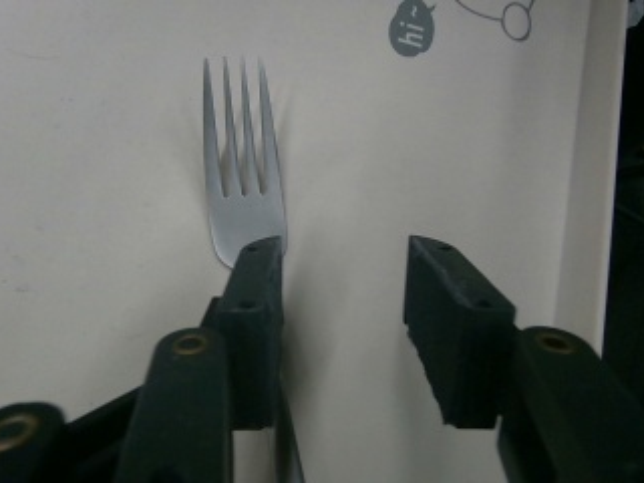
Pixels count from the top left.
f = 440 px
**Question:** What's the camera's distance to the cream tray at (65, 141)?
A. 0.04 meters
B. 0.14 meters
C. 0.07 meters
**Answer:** B

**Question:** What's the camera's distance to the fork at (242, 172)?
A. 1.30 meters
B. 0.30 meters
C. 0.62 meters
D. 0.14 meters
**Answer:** D

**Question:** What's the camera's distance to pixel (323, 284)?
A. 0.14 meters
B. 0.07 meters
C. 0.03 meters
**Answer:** A

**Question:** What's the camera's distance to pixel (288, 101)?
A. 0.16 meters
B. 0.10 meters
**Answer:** A

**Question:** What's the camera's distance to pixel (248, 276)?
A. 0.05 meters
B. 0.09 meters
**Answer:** B

